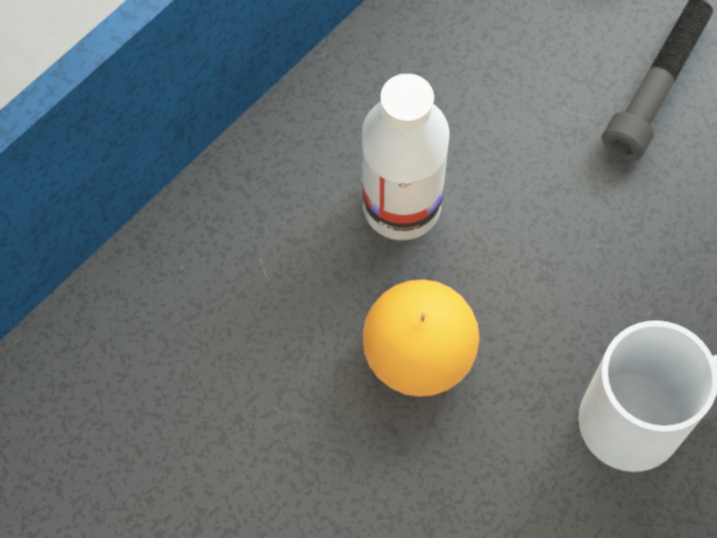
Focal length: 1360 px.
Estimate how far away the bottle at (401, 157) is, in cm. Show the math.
Physical size ≈ 5.1 cm
Edges: (362, 157), (446, 157)
Size in the image = 446 - 362 = 84 px
Distance from the camera = focal length · physical size / size in the image = 1360 · 5.1 / 84 = 82.6 cm
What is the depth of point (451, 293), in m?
0.83
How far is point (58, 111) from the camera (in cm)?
74.9
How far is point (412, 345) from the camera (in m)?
0.81
